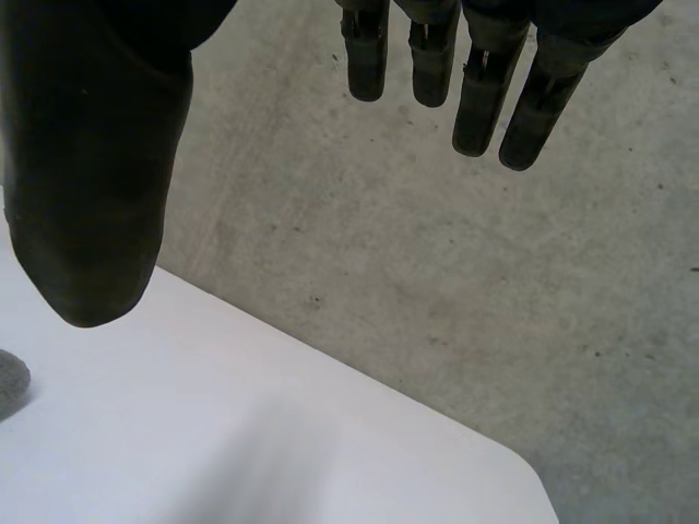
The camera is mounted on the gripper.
**Pixel <404, 194> — depth?**
65.7 cm

**Could you estimate how far pixel <280, 42> is from the camera?**
63.8 cm

**Looking at this photo, is pixel <584, 325> farther from the camera than pixel <176, 342>? Return a boolean.**
True

